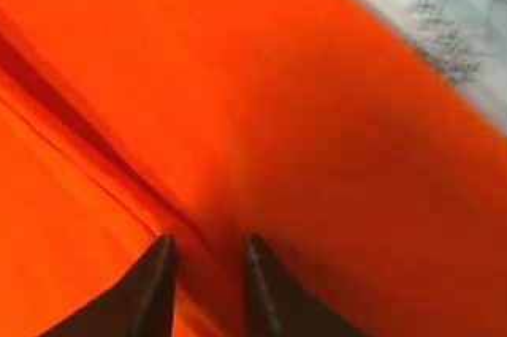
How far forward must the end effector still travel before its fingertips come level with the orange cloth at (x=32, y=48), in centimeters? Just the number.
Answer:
5.3
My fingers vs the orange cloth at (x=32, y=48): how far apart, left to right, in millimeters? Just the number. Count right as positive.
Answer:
-48
